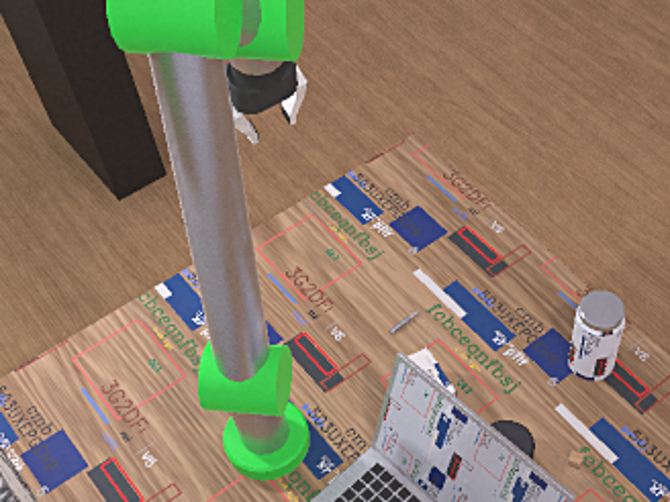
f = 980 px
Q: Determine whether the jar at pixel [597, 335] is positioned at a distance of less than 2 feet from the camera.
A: No
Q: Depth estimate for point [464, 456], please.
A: 4.3 feet
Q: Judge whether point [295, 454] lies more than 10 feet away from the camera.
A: No
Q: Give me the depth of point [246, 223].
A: 3.9 feet
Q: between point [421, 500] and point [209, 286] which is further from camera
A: Point [421, 500]
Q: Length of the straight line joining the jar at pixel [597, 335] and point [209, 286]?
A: 1.9 feet
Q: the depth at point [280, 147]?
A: 9.3 feet
